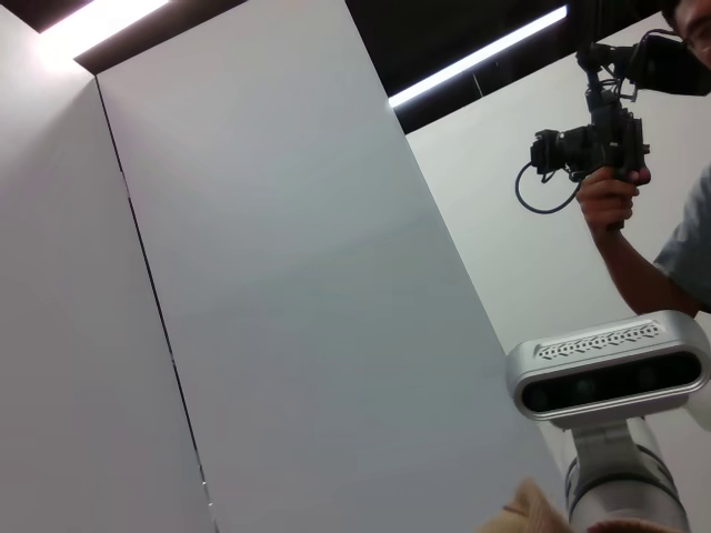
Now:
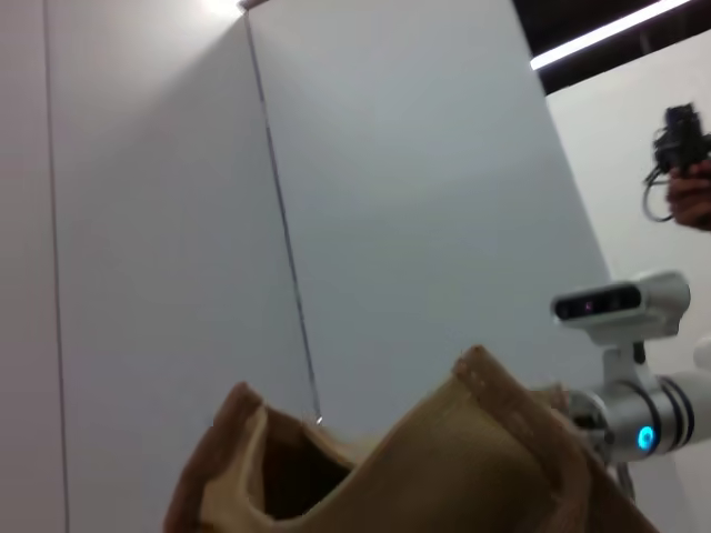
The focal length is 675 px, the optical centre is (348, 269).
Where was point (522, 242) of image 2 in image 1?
[411, 301]
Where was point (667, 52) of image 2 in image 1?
[500, 94]
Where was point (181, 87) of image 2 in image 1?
[30, 164]
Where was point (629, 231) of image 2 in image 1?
[485, 262]
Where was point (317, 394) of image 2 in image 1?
[212, 485]
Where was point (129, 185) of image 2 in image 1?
out of view
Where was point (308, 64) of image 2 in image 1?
[169, 130]
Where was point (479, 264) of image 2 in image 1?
[371, 327]
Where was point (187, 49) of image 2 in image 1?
[32, 122]
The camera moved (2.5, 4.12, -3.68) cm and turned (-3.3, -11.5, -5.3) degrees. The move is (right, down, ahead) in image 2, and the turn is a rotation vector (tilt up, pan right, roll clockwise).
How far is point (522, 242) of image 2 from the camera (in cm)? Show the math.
Same point in image 1: (411, 301)
Lens distortion: small
Corrected for the turn = (411, 301) rotated by (3.3, 11.5, 5.3) degrees = (550, 275)
Shift in y = 275 - 242 = 33 px
Pixels from centre = 275 - 269 = 6 px
Depth = (focal length × move down - pixels from centre × move ahead) / shift = (675 × 4.12 - 6 × (-3.68)) / 33 = (2781 - (-22.08)) / 33 = 2803.08 / 33 = 84.9 cm
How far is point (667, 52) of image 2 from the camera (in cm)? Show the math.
Same point in image 1: (500, 94)
Lens distortion: small
Corrected for the turn = (500, 94) rotated by (3.3, 11.5, 5.3) degrees = (675, 60)
Shift in x = 675 - 667 = 8 px, too small to triangulate
Estimated depth ≈ 280.0 cm
